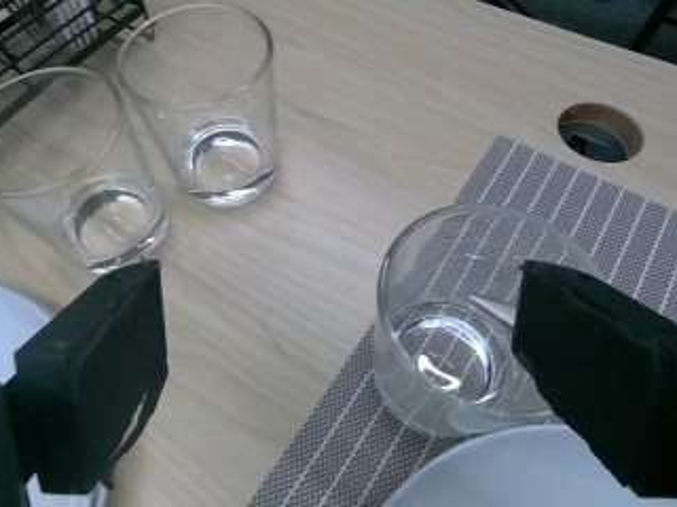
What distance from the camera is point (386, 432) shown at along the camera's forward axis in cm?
21.0

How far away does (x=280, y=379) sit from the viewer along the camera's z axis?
0.220 meters

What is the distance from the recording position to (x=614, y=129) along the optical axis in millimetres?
304

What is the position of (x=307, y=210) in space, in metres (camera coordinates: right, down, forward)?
(-0.018, -0.025, 0.267)

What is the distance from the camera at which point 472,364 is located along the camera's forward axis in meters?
0.226

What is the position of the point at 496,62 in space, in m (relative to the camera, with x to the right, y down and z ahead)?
(0.109, -0.134, 0.330)

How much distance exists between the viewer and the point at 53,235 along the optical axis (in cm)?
20.0

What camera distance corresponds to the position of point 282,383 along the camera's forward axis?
0.219 metres

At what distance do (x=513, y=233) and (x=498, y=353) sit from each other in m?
0.079

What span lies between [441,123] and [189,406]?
225 mm

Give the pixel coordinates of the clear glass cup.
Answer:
(466, 317)

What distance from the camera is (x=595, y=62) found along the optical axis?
331 mm

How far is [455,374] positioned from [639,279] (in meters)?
0.112

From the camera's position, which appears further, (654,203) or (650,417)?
(654,203)

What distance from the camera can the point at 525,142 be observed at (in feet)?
0.965

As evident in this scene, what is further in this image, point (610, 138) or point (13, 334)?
point (610, 138)

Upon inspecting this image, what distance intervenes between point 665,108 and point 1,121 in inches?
15.01

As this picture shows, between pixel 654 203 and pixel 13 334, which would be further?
pixel 654 203
